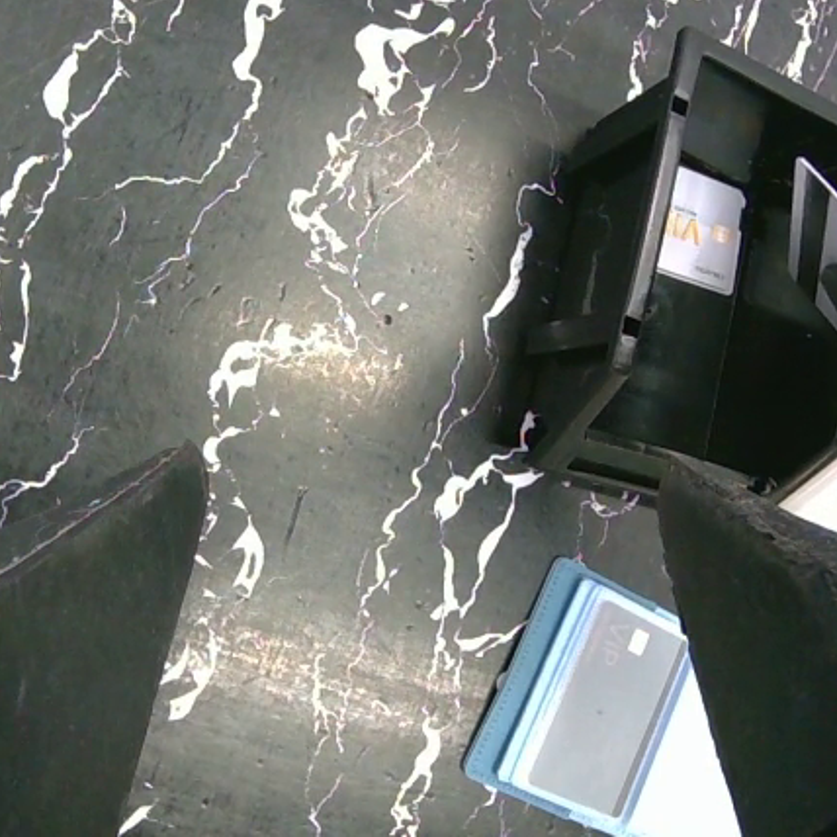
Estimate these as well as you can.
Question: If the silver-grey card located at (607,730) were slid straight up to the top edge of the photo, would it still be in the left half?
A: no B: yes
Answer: A: no

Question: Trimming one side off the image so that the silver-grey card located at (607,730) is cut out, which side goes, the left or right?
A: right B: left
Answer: A: right

